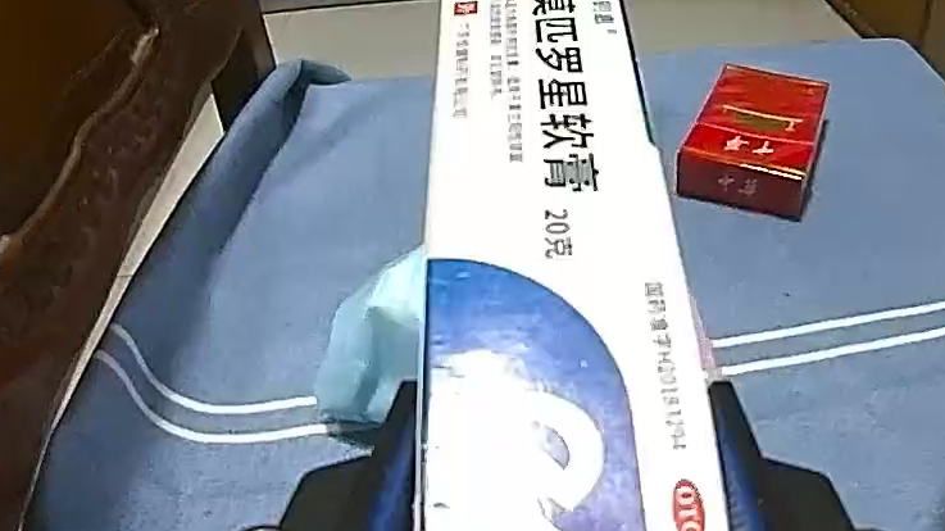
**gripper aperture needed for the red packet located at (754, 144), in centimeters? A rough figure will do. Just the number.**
6

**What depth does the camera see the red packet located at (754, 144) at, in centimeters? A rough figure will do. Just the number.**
34

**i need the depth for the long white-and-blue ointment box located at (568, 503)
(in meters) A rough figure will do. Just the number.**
0.10

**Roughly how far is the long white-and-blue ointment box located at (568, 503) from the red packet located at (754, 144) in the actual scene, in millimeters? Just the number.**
264

